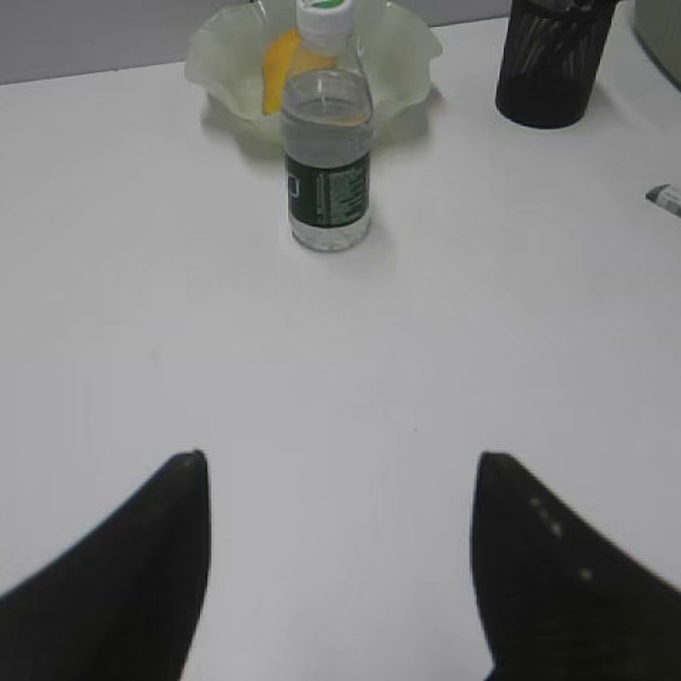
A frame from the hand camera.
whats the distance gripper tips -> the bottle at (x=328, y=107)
339 millimeters

